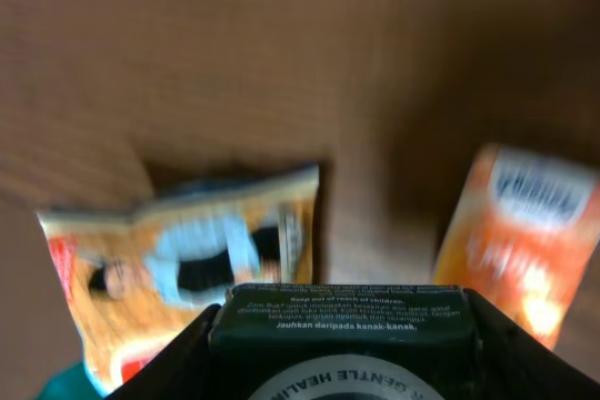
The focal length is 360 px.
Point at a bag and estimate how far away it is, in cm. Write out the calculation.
Position in the image: (151, 261)
Edge pixels: (68, 304), (311, 259)
Span in the image = √((311 - 68)² + (304 - 259)²) = 247 px
Real span ≈ 10.5 cm
Depth = focal length × real span / span in the image = 360 × 10.5 / 247 = 15.3 cm
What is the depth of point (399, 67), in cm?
17.1
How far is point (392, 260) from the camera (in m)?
0.18
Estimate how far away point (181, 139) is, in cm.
20.4
